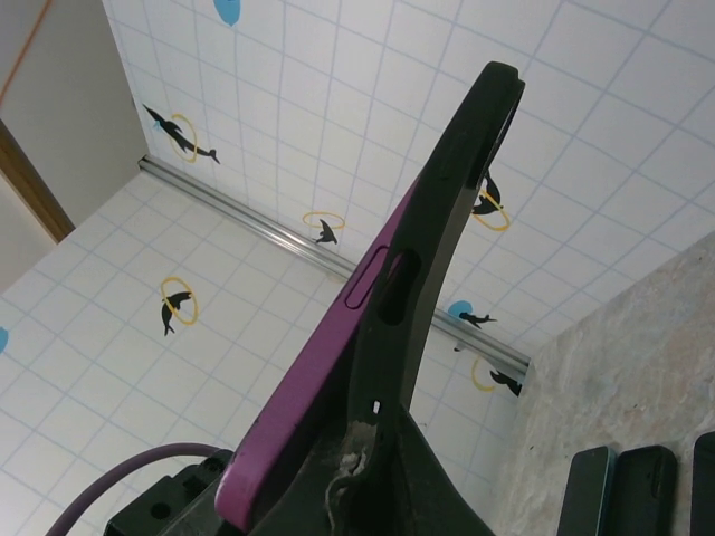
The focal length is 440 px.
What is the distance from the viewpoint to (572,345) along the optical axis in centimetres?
69.8

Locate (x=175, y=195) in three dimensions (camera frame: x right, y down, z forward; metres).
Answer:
(-0.417, -0.163, 0.977)

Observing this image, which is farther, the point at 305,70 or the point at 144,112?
the point at 144,112

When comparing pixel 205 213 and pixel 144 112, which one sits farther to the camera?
pixel 205 213

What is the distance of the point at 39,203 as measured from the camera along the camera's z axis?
6.411 feet

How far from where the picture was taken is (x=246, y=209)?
96.5 cm

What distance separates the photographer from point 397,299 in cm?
8.4

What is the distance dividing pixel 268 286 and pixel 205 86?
39.4cm

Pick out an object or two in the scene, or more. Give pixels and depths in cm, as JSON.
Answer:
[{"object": "phone case", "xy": [293, 396], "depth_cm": 8.5}]

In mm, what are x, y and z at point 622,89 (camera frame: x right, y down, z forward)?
(271, -186, 449)

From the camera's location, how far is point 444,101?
0.558 meters

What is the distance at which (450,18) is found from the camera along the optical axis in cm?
47.8

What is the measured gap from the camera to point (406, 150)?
64.7cm

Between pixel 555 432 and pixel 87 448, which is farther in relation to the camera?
pixel 87 448

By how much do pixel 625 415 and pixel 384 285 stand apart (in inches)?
20.02

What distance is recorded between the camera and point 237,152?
83.7cm

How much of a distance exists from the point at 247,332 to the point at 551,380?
55.6cm
